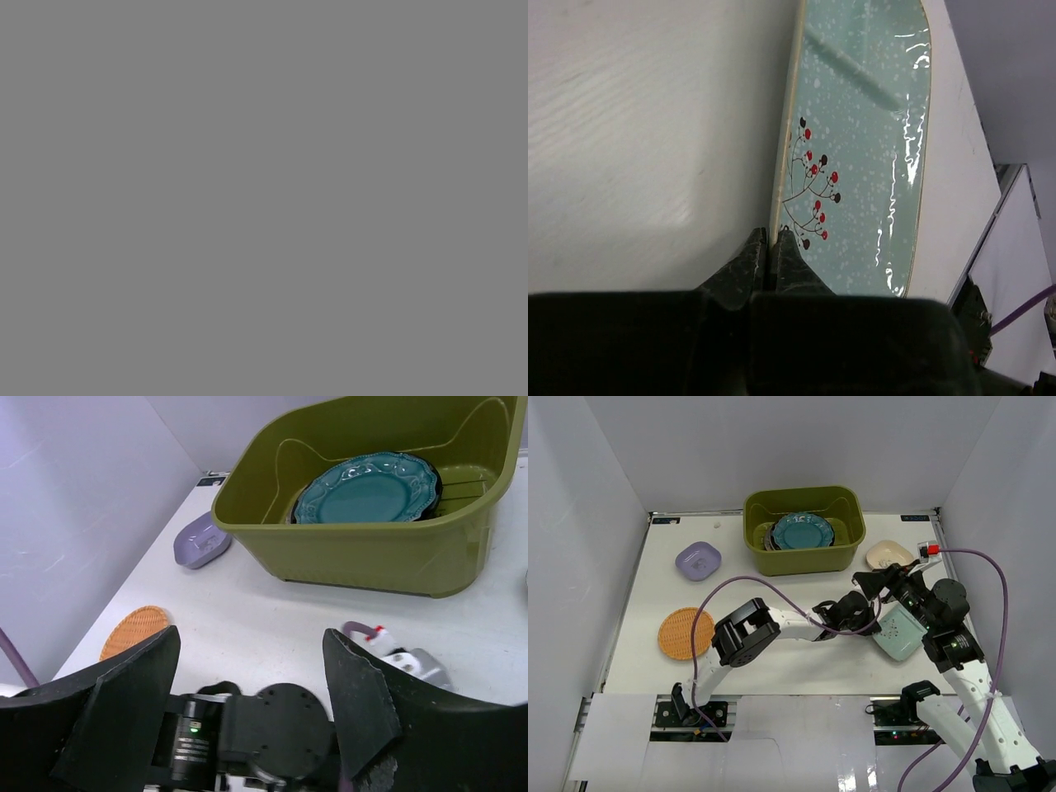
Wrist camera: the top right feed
(1) What distance separates the mint plate at [858, 165] from the camera? A rough figure will do. Write numbers in words.
Solution: two hundred millimetres
(2) Tell me how far into the scene the surface at [597, 23] sits, measured from the camera. A rough figure will do. Write numbers in words.
Solution: one hundred twenty-two millimetres
(3) Quick one: depth of the surface at [962, 50]? A rough figure will do. Write numbers in words.
Solution: three hundred fifty-one millimetres
(4) Range to the surface at [681, 199]? A rough figure will do. Write numbers in words.
Solution: one hundred forty-three millimetres
